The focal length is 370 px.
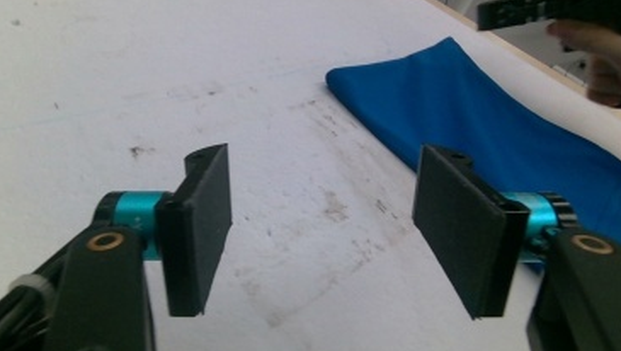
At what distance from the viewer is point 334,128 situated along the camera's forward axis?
0.887ft

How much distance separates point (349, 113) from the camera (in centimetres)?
28.9

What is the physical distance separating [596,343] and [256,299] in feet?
0.429

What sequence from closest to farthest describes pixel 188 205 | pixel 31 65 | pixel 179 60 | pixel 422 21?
pixel 188 205
pixel 31 65
pixel 179 60
pixel 422 21

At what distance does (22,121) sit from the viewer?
0.630 feet

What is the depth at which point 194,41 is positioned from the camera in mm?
300

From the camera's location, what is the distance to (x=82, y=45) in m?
0.254

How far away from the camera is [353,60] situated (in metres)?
0.357

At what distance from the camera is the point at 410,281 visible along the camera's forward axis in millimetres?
195

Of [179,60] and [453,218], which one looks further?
[179,60]

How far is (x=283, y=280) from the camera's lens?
174mm

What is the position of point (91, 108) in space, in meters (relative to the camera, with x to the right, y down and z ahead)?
(-0.132, -0.041, 0.214)

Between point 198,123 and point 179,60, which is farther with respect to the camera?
point 179,60

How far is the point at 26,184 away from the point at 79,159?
0.088ft

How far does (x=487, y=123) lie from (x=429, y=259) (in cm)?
17.9

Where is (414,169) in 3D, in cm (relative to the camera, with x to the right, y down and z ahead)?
(7.1, -0.4, 26.0)

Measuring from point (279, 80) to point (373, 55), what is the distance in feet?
0.431

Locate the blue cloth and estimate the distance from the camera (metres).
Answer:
[475, 126], 0.316 metres
